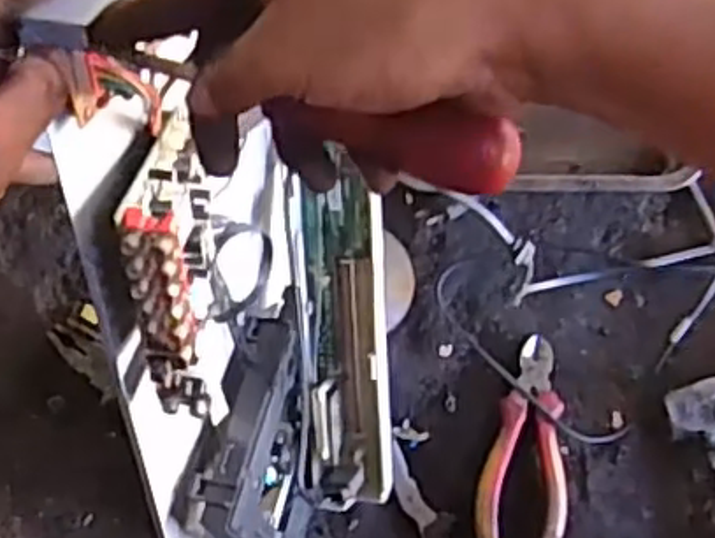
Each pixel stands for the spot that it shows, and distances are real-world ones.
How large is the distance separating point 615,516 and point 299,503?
0.24 meters

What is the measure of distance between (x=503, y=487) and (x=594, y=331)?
155mm

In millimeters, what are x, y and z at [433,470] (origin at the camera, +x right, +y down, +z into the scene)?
(58, 154, 769)

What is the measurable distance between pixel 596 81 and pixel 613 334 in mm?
551

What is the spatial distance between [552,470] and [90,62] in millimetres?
496

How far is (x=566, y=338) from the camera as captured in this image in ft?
2.63

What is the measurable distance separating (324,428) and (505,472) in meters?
0.14

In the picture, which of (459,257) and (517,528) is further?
(459,257)

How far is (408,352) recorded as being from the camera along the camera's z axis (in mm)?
801

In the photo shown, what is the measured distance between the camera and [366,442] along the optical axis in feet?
2.33

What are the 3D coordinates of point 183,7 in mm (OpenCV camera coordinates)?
(-63, -94, 348)

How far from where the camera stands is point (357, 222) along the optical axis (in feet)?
2.15

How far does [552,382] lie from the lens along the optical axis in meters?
0.78

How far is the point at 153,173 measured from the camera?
0.46 metres

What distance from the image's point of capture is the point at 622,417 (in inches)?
30.62

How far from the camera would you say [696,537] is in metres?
0.74

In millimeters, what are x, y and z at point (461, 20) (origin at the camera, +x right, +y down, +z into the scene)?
(30, -71, 279)

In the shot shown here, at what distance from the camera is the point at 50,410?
2.562ft

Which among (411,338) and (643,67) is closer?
(643,67)

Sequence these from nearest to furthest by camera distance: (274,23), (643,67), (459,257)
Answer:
(643,67) → (274,23) → (459,257)

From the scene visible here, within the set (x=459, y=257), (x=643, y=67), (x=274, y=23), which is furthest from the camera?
(x=459, y=257)

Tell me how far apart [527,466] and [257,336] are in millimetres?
236
